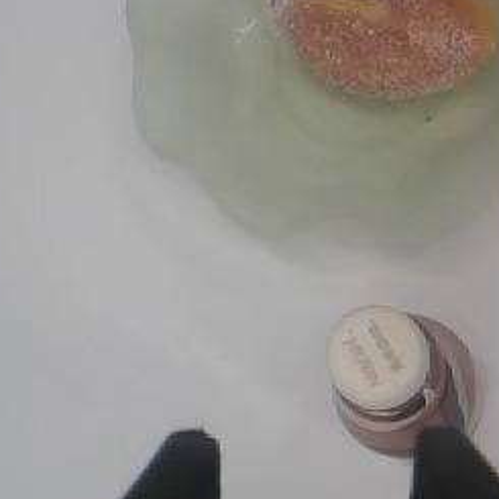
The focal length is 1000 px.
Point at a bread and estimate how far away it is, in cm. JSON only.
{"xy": [381, 25], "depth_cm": 45.2}
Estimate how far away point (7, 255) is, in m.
0.531
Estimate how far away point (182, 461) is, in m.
0.107
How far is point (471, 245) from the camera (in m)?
0.481
